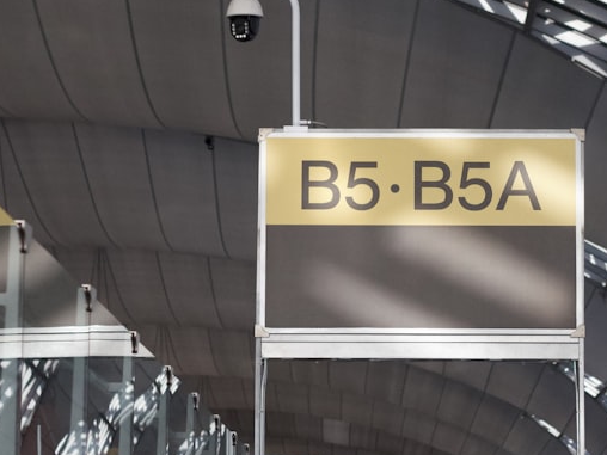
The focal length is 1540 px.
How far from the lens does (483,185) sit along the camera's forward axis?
11.0 meters

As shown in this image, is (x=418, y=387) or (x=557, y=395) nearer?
(x=557, y=395)

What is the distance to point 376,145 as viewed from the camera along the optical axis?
10.9 m

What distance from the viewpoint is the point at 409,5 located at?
102 feet

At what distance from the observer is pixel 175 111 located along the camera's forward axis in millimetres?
37007

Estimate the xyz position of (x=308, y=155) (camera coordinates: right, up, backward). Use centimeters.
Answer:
(4, 51, -1096)

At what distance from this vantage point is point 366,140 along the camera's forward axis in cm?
1090

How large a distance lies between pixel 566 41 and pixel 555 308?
19855mm

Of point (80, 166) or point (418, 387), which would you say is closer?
point (80, 166)

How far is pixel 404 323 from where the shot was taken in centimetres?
1114

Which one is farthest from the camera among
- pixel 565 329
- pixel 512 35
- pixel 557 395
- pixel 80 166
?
pixel 557 395

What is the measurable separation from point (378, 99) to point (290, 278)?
903 inches

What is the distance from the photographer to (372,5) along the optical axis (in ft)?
103

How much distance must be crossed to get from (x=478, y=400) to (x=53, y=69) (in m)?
35.9

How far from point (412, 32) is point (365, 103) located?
2.94m

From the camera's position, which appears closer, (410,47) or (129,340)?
(129,340)

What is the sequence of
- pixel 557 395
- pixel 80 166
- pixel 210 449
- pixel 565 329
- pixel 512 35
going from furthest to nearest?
pixel 557 395
pixel 80 166
pixel 512 35
pixel 210 449
pixel 565 329

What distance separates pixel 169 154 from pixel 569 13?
19.2 m

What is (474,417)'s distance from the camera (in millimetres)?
68868

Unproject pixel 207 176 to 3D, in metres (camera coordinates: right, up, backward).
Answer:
(-2.86, 1.54, -46.02)

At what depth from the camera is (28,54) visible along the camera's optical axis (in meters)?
35.6

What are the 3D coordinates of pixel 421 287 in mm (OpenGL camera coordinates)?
(849, -431, -11076)

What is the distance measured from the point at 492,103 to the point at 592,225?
4.98 m
